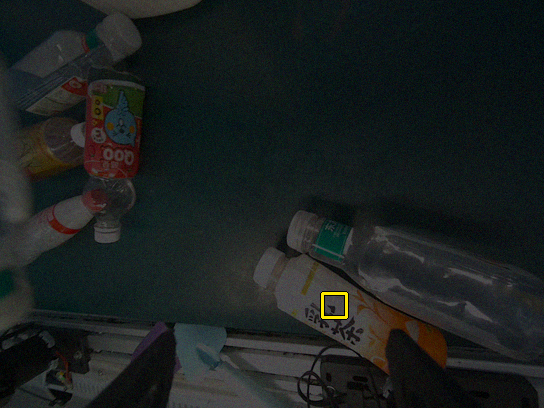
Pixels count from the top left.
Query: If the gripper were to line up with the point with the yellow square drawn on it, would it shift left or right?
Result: right
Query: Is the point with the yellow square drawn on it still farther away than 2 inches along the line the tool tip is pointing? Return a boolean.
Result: true
